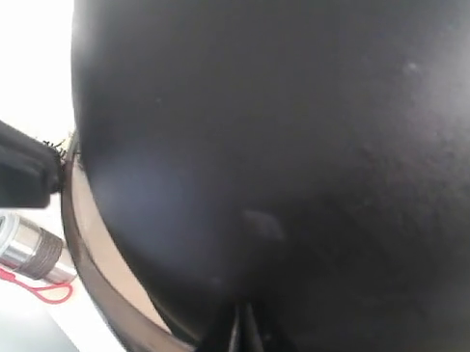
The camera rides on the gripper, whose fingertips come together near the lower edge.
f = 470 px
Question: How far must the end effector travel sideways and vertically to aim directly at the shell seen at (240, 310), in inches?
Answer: Left 0.0 in, up 0.5 in

